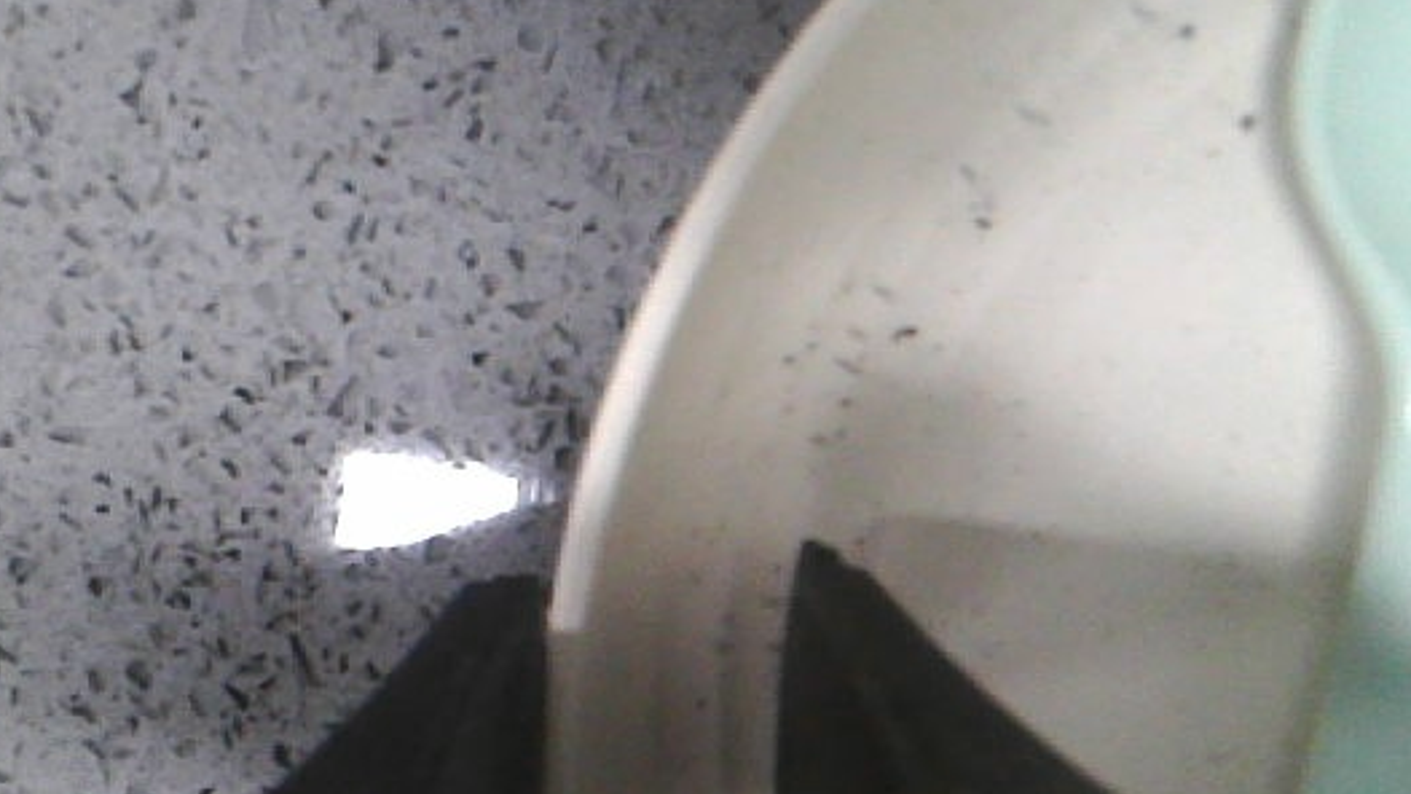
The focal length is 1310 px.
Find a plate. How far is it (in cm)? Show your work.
Position in the image: (999, 323)
Opposite edges: (611, 393), (1371, 434)
Span in the image = sqrt((1371 - 611)**2 + (434 - 393)**2) = 761 px
True span ~ 7.1 cm
Distance from the camera = focal length * true span / span in the image = 1310 * 7.1 / 761 = 12.2 cm
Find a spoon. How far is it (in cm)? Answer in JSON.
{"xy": [1404, 28], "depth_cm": 12.0}
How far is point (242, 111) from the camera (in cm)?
13.4
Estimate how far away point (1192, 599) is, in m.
0.128
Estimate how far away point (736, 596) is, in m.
0.127
